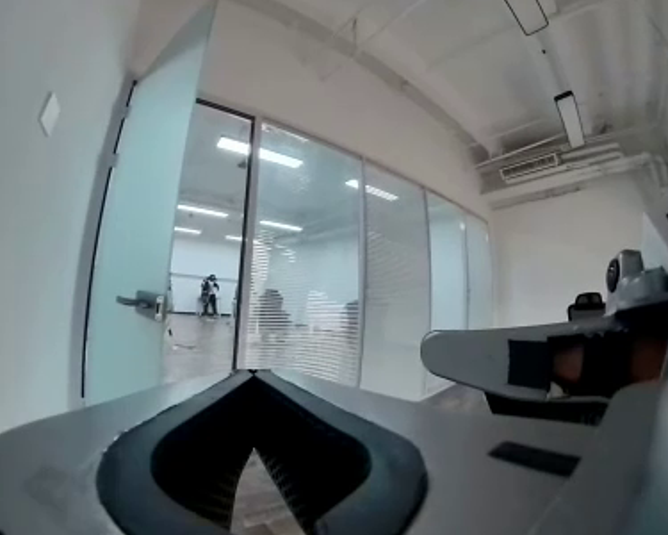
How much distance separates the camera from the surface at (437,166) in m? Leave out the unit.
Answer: 3.36
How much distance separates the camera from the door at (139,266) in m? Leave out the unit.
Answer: 0.69
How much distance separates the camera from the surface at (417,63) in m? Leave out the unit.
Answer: 2.44
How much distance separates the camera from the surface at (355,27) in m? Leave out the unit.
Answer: 1.90
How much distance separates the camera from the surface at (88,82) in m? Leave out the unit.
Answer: 0.51
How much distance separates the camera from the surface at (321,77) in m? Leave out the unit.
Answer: 2.13
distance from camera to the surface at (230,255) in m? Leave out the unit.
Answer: 1.54
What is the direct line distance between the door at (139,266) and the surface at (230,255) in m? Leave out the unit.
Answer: 0.85
